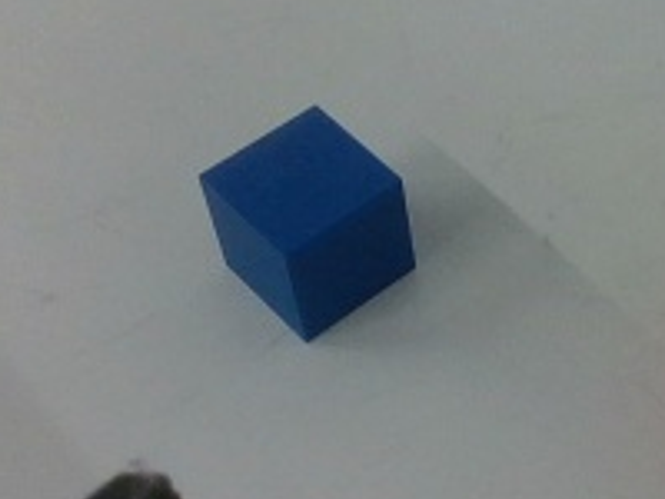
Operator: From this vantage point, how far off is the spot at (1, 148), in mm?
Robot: The spot at (1, 148) sits about 608 millimetres away.
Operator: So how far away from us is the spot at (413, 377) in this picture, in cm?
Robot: It's roughly 51.9 centimetres from the lens.
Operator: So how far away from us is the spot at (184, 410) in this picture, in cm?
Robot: It's about 52.1 centimetres away.
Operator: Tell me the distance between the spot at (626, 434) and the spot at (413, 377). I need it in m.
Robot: It comes to 0.076 metres.
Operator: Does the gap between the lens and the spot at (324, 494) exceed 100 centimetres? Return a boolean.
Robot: false
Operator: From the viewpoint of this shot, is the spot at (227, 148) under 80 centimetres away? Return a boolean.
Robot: true
